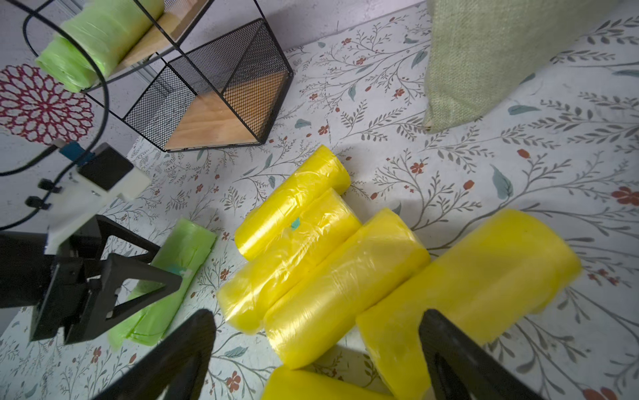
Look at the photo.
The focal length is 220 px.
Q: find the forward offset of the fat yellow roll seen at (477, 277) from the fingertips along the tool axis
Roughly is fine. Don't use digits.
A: four centimetres
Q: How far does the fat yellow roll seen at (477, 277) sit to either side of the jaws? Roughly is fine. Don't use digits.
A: ten centimetres right
